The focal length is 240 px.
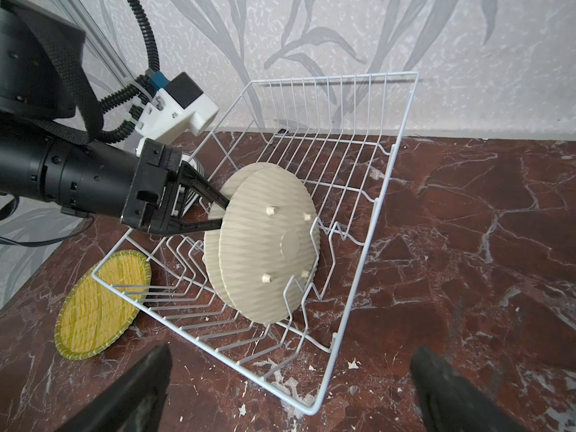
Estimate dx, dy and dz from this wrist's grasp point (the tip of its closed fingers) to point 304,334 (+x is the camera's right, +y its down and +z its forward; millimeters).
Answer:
(21, 93, 222)

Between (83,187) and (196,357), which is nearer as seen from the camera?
(83,187)

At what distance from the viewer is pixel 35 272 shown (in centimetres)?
55.3

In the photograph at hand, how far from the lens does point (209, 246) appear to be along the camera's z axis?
0.836 feet

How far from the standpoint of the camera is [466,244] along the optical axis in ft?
1.09

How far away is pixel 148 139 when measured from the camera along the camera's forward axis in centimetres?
18.9

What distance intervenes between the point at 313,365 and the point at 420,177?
325mm

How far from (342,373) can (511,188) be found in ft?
1.14

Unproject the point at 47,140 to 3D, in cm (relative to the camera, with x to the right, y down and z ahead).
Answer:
(-17.8, -5.3, 18.1)

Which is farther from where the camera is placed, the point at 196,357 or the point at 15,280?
the point at 15,280

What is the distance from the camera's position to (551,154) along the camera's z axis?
1.219 ft

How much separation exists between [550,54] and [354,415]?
0.53 m

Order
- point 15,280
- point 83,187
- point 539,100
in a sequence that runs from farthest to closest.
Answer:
point 15,280 → point 539,100 → point 83,187

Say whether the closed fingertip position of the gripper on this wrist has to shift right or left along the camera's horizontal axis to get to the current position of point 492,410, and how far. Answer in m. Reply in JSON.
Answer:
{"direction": "right", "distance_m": 0.052}

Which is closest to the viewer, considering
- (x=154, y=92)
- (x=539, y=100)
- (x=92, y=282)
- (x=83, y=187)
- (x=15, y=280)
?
(x=83, y=187)

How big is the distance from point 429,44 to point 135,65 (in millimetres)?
717

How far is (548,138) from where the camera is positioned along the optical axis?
39.7 cm

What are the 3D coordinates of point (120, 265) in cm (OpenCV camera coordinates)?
(-32.0, 8.9, 46.6)

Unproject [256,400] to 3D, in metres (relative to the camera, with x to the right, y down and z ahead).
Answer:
(-0.039, 0.211, 0.296)

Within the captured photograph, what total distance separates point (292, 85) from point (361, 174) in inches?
9.65

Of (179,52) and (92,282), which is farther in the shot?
(179,52)

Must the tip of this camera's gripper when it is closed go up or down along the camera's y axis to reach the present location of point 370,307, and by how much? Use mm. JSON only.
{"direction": "down", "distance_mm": 62}

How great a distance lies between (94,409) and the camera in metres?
0.06

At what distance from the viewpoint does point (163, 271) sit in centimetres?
45.1

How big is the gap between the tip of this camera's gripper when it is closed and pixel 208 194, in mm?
182

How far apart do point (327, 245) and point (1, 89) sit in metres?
0.36

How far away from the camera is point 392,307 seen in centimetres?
31.2
